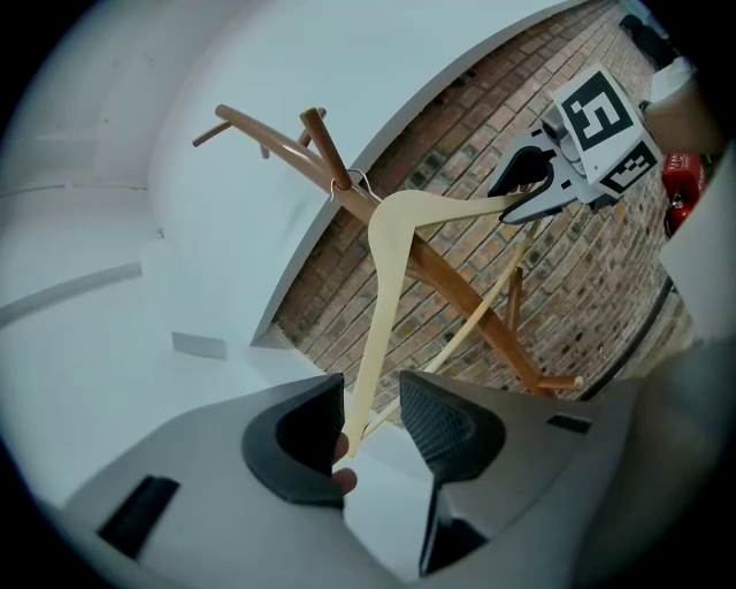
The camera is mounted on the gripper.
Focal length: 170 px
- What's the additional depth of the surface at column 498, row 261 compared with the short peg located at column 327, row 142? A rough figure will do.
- 284 millimeters
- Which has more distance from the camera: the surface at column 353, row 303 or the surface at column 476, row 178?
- the surface at column 353, row 303
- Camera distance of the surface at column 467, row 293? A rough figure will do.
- 185 millimeters
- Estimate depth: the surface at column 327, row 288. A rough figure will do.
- 580 millimeters
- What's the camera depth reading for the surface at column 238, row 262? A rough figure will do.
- 489 millimeters
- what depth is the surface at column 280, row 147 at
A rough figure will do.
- 186 millimeters
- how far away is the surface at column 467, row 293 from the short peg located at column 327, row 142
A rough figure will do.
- 221 millimeters
